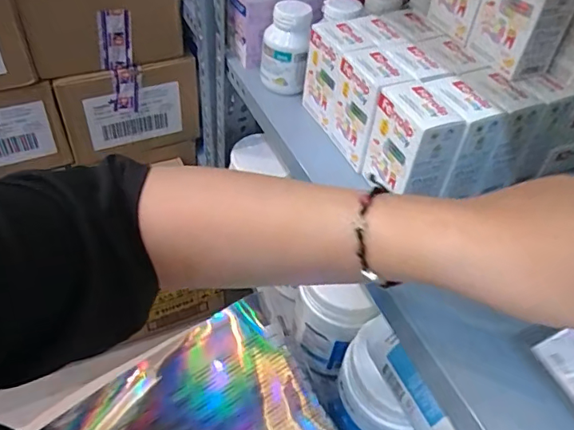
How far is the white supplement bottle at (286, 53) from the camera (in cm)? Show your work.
Edge pixels: (292, 0), (278, 94)
Real size ≈ 10.1 cm
Size in the image = √((292 − 278)² + (94 − 0)²) = 95 px
Focal length ≈ 480 px
Distance from the camera = focal length × real size / size in the image = 480 × 10.1 / 95 = 51.0 cm
